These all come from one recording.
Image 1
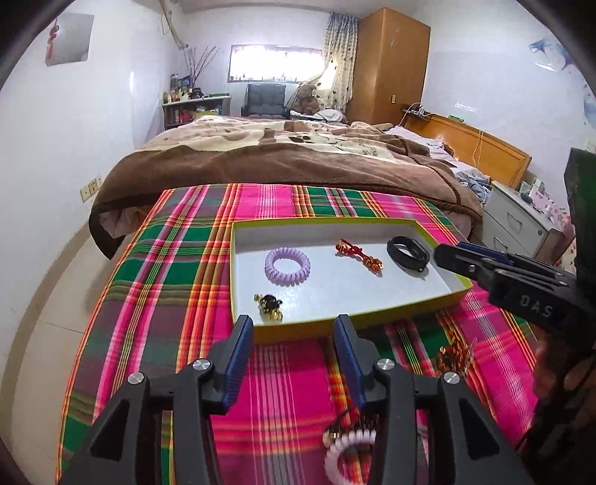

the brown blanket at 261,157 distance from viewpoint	74.9 centimetres
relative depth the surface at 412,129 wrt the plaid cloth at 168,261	155.2 centimetres
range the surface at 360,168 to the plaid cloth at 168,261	76.7 centimetres
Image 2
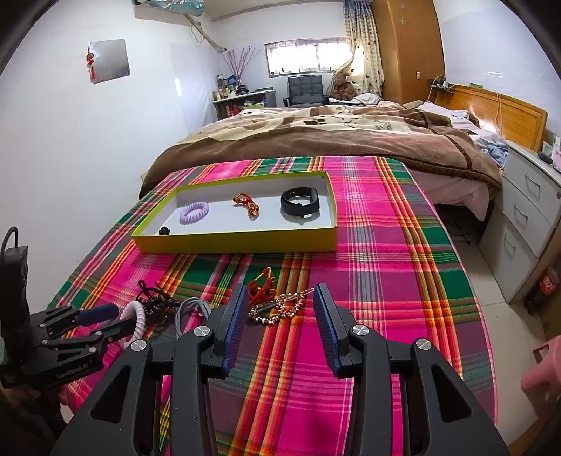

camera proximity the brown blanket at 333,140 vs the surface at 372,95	The brown blanket at 333,140
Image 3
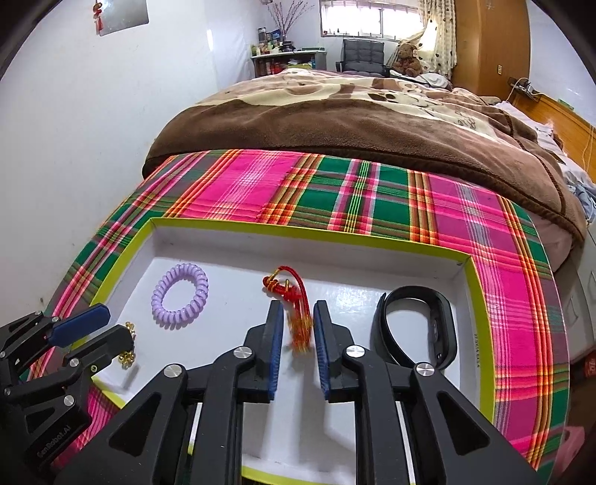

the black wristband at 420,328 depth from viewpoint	13.4 centimetres
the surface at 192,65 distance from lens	121.9 centimetres
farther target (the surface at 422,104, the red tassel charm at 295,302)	The surface at 422,104
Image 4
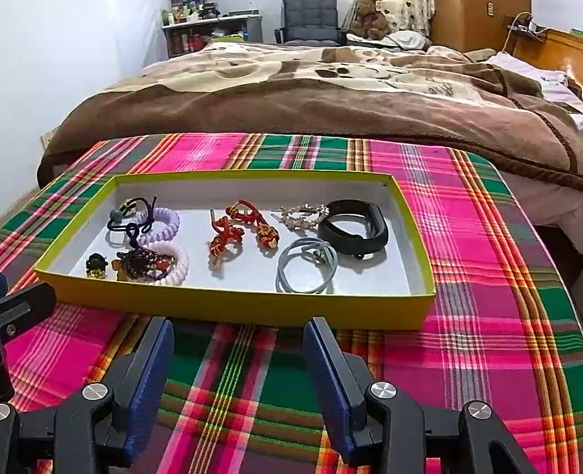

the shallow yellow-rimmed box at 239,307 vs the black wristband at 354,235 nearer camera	The shallow yellow-rimmed box
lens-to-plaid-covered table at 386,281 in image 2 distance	19.0 centimetres
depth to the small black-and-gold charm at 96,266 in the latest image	23.2 centimetres
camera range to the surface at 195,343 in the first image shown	17.9 centimetres
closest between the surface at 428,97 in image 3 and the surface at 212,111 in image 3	The surface at 212,111 in image 3
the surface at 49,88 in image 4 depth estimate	127.8 centimetres
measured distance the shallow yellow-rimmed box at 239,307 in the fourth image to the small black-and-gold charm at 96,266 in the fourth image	12.7 centimetres
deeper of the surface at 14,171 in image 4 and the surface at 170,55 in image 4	The surface at 170,55 in image 4
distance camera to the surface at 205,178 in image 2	46.9 centimetres
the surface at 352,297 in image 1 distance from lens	23.8 centimetres
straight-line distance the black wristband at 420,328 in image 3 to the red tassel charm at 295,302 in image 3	9.0 centimetres
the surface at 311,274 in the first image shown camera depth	25.9 centimetres
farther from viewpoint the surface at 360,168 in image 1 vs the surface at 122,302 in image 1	The surface at 360,168 in image 1
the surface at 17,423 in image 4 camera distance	5.2 centimetres
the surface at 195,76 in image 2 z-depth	189.5 centimetres
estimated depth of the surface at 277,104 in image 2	258.1 centimetres
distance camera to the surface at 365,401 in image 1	6.5 centimetres
